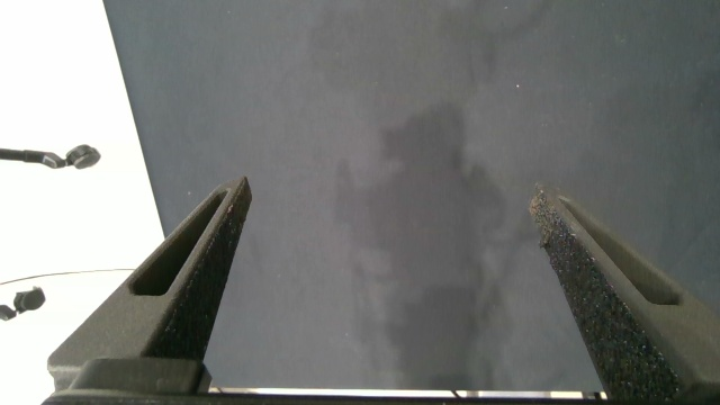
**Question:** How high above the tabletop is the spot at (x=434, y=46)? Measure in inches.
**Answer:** about 0.0 inches

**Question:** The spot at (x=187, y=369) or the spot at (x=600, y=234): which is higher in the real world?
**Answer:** the spot at (x=187, y=369)

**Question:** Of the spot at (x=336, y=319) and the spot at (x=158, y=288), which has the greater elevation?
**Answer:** the spot at (x=158, y=288)

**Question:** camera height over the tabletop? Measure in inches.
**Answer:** about 11.3 inches

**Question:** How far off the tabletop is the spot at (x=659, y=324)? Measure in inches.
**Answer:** about 8.4 inches

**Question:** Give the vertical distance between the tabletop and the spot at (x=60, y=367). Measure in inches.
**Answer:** about 9.5 inches

